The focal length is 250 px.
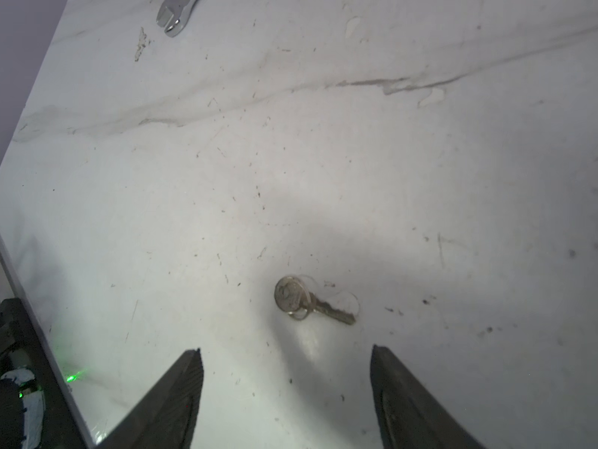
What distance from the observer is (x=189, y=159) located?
16.0cm

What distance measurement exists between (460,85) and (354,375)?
0.12m

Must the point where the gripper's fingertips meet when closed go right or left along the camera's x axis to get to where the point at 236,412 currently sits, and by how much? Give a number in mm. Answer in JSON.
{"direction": "left", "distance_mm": 25}

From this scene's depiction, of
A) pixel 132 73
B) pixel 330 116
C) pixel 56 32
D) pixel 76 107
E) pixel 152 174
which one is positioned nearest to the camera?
pixel 330 116

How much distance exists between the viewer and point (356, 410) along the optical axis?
0.357 ft

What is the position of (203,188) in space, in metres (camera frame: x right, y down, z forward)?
(-0.060, -0.021, 0.153)

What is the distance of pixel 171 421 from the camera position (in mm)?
72

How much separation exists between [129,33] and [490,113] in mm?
270

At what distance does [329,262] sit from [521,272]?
69mm

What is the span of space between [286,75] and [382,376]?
14.1 centimetres

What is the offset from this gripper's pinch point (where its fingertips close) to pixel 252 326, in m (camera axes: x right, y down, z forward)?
(-0.017, 0.001, 0.035)

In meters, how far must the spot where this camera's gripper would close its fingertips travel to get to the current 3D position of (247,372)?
0.04

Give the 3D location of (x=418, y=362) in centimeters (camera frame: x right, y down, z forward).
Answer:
(4.6, 5.0, 10.3)

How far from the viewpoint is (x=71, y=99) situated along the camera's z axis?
230 mm

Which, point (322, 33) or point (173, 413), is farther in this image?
point (322, 33)

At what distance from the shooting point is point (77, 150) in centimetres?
21.5

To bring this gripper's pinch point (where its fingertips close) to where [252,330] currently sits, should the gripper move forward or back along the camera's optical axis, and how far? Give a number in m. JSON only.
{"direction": "forward", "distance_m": 0.035}

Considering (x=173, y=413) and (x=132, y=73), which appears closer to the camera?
(x=173, y=413)

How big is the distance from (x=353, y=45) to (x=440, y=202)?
0.08 m

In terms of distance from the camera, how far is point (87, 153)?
208mm

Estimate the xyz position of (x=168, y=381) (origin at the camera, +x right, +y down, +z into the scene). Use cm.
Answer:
(-3.9, 4.4, 7.4)

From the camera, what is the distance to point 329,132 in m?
0.13

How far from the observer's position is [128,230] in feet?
0.58

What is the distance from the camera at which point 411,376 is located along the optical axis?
8.0 cm

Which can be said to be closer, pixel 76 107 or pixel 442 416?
pixel 442 416

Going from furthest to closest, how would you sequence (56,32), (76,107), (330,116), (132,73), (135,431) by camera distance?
(56,32) → (76,107) → (132,73) → (330,116) → (135,431)

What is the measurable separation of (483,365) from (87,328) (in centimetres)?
24.2
